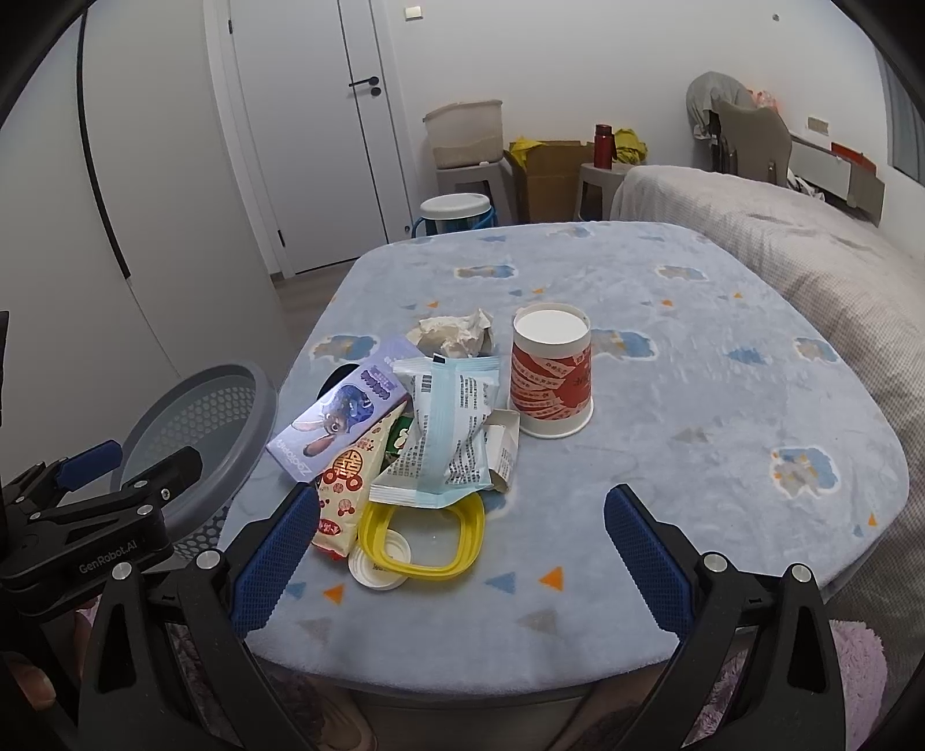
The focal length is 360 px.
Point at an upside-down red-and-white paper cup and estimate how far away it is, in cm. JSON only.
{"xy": [551, 376], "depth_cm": 23.2}
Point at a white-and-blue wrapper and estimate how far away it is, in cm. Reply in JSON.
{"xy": [451, 434], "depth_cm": 20.7}
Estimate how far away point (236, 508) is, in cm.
24.3
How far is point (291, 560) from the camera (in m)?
0.084
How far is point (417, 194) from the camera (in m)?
1.687
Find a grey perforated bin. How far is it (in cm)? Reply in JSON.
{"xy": [196, 438], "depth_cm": 41.3}
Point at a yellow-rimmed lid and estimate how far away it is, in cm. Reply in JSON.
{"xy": [462, 554], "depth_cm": 19.5}
